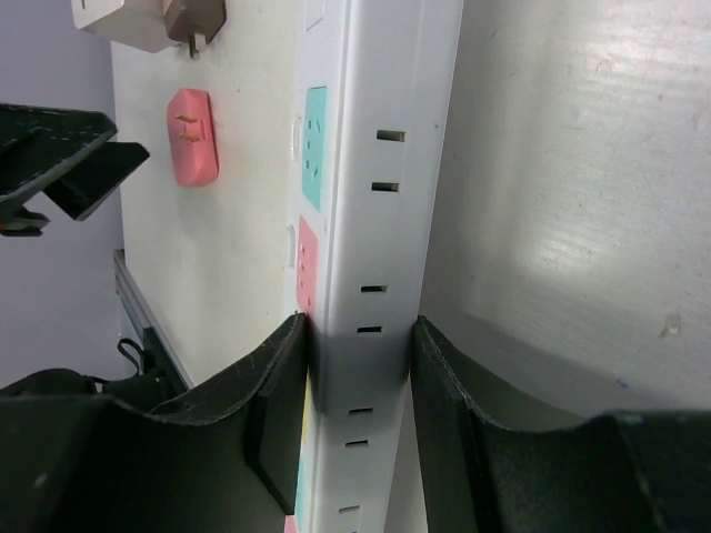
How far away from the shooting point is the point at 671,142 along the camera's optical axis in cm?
9.8

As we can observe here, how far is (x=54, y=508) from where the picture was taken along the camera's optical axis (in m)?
0.031

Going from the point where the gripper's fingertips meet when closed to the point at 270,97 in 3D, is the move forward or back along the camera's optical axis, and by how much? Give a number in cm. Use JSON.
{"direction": "forward", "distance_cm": 8.7}

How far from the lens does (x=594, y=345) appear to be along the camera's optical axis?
11.8 centimetres

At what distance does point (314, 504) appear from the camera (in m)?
0.145

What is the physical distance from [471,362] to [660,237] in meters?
0.054

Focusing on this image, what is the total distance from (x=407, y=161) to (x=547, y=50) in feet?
0.163

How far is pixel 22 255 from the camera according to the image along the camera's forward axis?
0.595 meters

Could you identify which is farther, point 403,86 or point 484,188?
point 484,188

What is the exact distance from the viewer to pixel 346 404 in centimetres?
13.4

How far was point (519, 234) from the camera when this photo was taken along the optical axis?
0.132 m

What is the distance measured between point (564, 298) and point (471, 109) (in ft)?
0.214

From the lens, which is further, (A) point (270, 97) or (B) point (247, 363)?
(A) point (270, 97)

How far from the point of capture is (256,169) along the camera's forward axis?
262 millimetres

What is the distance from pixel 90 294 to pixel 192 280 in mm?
393

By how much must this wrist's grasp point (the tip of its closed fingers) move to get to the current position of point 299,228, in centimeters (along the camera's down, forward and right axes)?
(-3.4, 0.3, -2.1)

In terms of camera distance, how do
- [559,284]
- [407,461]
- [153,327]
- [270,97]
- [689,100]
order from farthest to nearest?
[153,327] → [270,97] → [407,461] → [559,284] → [689,100]

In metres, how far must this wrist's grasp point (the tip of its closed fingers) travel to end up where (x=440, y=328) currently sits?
0.032

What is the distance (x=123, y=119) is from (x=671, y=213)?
1.919ft

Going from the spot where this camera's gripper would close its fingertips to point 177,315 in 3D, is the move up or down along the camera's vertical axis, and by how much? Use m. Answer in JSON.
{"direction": "down", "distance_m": 0.026}

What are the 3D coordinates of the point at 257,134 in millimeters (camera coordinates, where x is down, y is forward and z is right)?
(-81, 254, -63)

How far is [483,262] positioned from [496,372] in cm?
3.7

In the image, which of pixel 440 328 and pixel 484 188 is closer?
pixel 484 188

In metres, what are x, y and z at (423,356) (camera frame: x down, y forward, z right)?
(0.021, 0.110, 0.015)

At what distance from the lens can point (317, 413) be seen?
134 mm

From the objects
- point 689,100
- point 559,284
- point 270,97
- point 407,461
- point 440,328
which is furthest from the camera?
point 270,97

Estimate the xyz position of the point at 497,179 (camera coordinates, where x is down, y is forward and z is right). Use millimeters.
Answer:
(-29, 135, 41)
